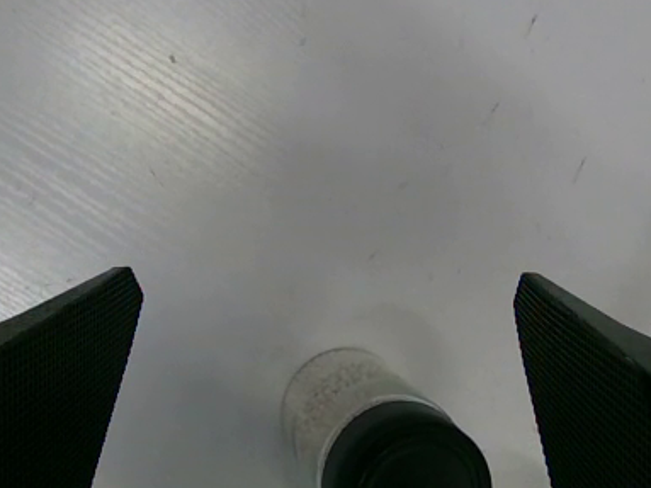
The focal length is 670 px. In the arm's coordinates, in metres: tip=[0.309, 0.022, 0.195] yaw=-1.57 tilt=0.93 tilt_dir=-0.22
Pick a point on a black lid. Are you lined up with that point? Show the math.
Black lid: pixel (407, 483)
Going straight down, the gripper lands at: (233, 245)
Gap right in the picture ≈ 0.051 m
Gap up in the picture ≈ -0.081 m
Picture right, in the arm's axes = (cos(yaw), sin(yaw)) = (cos(-1.57), sin(-1.57)) = (0.001, -1.000)
Picture up, in the arm's axes = (-sin(yaw), cos(yaw)) = (1.000, 0.001)
Move = gap right × picture right + gap up × picture up = 0.051 × (0.001, -1.000) + (-0.081) × (1.000, 0.001) = (-0.081, -0.051) m
New position = tip + move = (0.309, 0.022) + (-0.081, -0.051) = (0.228, -0.029) m
Length of the move = √((-0.081)² + (-0.051)²) = 0.096 m
Lined up (within 0.02 m)? 0.096 ≥ 0.02, so no
